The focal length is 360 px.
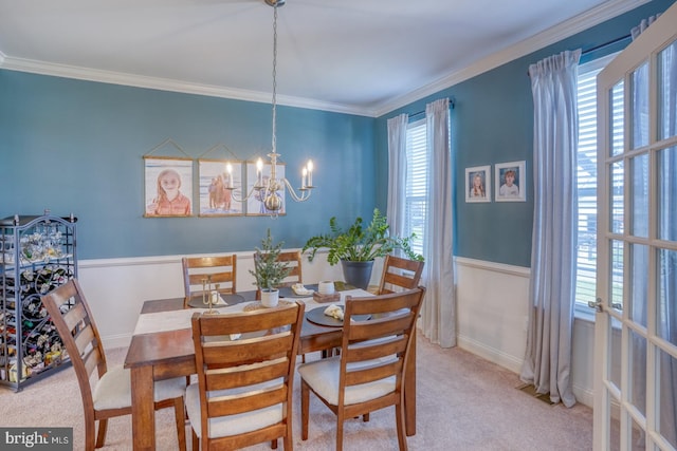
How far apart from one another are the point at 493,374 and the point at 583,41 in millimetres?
2594

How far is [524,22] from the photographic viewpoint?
2605mm

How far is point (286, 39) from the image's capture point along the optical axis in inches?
112

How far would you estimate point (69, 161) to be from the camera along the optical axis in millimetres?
3389

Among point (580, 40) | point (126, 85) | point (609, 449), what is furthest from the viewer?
point (126, 85)

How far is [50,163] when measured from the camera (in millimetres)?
3324

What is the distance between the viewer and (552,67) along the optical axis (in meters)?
2.62

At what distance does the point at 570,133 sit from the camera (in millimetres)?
2512

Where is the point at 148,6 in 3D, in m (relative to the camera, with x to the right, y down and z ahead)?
(-1.24, -1.43, 2.37)

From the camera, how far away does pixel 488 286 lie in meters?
3.27

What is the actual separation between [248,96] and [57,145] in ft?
6.14

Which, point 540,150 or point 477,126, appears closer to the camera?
point 540,150

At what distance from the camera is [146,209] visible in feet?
12.0

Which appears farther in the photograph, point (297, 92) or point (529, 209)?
point (297, 92)

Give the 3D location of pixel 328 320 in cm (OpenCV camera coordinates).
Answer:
(-6, 53, 201)

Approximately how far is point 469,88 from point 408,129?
3.06ft

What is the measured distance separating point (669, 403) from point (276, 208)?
2057mm

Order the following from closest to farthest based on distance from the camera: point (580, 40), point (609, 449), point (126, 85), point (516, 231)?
1. point (609, 449)
2. point (580, 40)
3. point (516, 231)
4. point (126, 85)

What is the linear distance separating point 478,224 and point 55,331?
12.4 ft

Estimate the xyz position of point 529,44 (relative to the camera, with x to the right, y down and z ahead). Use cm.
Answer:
(150, -142, 284)

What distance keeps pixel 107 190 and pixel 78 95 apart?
0.91 meters

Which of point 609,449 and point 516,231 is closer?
point 609,449

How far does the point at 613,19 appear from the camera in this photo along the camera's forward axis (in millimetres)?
2346
